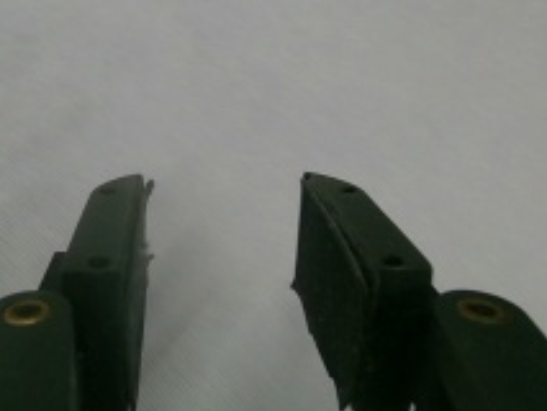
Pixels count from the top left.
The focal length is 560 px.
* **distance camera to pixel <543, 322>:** 179 millimetres
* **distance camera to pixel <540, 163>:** 212 millimetres
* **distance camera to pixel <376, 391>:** 80 millimetres
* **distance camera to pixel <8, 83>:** 154 millimetres
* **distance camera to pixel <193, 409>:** 131 millimetres
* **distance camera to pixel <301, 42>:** 201 millimetres
